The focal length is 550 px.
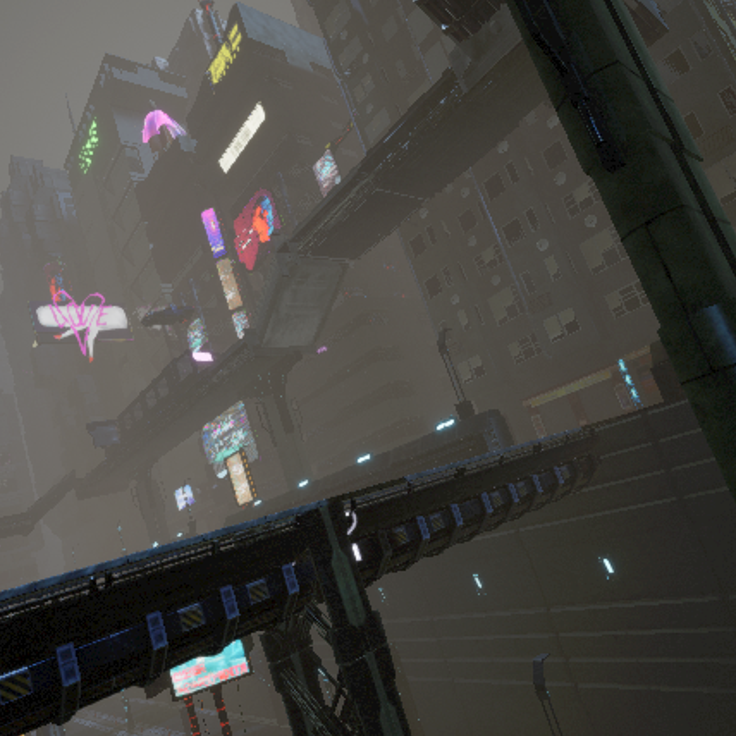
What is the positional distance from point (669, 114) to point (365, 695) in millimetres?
10254

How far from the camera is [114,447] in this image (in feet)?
173

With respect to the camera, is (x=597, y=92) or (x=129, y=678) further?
(x=129, y=678)

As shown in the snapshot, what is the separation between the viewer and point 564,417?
1292 inches

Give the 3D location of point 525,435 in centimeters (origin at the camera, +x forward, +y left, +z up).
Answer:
(3450, -932, -427)

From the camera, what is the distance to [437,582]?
25388mm

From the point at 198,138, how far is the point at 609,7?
57212mm

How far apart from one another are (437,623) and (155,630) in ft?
66.0

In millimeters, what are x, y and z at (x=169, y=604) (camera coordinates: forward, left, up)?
(8789, 3413, -4070)

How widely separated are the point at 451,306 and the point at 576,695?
22.2m

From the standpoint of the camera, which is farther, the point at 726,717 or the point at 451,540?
the point at 726,717

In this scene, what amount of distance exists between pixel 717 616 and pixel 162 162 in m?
63.9

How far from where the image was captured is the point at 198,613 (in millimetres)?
8532

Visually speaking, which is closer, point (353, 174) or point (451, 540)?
point (451, 540)

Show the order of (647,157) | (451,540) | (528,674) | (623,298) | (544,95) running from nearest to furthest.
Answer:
(647,157), (451,540), (528,674), (544,95), (623,298)

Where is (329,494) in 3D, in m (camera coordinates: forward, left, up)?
(30.60, 2.27, -7.23)

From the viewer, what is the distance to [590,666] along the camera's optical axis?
2056cm

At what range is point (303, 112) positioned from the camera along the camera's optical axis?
51.0m

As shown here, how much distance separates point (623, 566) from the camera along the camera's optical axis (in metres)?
19.9

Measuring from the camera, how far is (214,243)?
187ft

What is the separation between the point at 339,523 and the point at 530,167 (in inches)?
1091

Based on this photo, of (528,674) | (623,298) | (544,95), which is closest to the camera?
(528,674)

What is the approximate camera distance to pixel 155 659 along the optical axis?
7.84 metres
